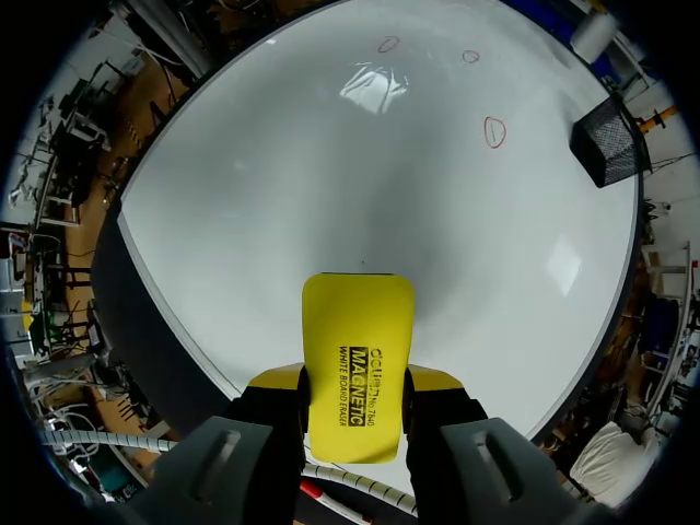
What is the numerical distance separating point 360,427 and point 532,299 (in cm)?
17.1

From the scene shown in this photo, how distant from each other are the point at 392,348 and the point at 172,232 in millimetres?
223

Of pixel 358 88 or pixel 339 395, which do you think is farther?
pixel 358 88

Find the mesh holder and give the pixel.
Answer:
(609,143)

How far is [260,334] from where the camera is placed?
16.6cm

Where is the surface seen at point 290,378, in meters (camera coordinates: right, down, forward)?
(-0.026, 0.045, 0.082)

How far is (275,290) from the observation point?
166 millimetres

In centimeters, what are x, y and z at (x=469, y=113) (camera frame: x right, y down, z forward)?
(10.7, -14.5, 16.1)

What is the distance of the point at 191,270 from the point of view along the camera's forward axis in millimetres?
170

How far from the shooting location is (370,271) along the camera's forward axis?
163 millimetres

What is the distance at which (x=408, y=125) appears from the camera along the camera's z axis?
16.3cm

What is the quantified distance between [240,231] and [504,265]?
8.46 inches

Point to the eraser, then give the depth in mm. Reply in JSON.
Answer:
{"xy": [358, 362], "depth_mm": 89}

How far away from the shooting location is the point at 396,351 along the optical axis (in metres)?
0.089

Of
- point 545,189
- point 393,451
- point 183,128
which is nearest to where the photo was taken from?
point 393,451

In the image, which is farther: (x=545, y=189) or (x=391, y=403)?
(x=545, y=189)

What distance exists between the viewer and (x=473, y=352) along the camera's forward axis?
0.519 feet

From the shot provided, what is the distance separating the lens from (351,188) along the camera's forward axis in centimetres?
16.4

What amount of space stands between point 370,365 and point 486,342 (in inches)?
4.82
